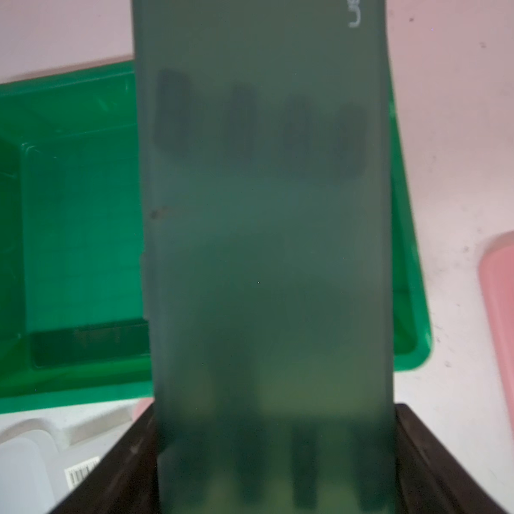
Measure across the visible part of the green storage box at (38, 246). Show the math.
True span ≈ 24.6 cm
Edges: (29, 80), (47, 406)
Span in pixels = √((47 − 29)² + (406 − 80)²) = 326 px
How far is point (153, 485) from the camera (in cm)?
6.4
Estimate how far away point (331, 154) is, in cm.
6.9
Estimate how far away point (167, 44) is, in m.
0.07
